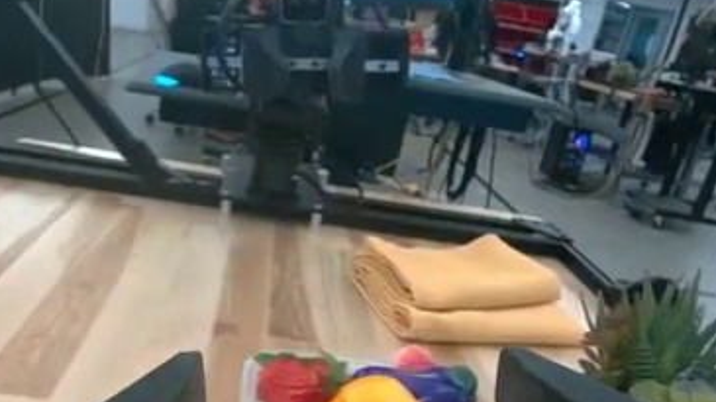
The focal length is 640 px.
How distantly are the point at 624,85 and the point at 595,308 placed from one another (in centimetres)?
467.5

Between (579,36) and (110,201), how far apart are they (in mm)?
4807

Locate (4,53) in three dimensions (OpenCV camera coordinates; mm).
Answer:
(-392, -164, 687)

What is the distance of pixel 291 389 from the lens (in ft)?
1.021

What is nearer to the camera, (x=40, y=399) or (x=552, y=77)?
(x=40, y=399)

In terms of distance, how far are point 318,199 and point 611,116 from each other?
4.609 meters

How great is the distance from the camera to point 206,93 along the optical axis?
3.618 feet

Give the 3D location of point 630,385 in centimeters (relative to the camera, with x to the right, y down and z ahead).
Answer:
(16.0, 10.9, 38.4)

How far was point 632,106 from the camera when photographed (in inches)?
192.19

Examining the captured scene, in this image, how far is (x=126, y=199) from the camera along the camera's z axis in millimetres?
722

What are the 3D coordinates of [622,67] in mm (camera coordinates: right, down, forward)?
(1907, -954, 4964)

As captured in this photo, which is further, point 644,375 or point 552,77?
point 552,77

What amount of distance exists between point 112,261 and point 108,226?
9.1 centimetres

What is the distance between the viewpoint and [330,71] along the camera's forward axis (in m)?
0.559

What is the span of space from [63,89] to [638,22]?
16.178 feet

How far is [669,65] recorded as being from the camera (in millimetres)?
4585

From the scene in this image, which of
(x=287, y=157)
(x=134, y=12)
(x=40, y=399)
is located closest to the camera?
(x=40, y=399)

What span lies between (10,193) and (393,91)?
42.6cm

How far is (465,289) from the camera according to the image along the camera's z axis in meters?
0.574

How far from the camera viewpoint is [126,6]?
4346 millimetres

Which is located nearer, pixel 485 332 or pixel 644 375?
pixel 644 375

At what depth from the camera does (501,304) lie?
1.955ft

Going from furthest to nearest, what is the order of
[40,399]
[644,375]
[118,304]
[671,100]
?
[671,100]
[118,304]
[644,375]
[40,399]
